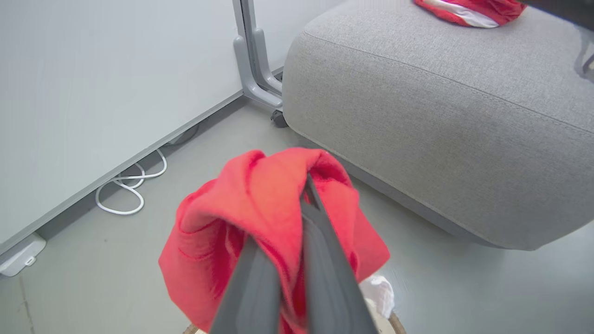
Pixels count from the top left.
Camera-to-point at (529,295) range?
41.2 cm.
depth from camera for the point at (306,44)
43.5 cm.
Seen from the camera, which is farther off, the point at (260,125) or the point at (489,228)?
The point at (260,125).
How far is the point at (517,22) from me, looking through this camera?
35.2 cm.
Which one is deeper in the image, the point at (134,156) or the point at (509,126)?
The point at (134,156).
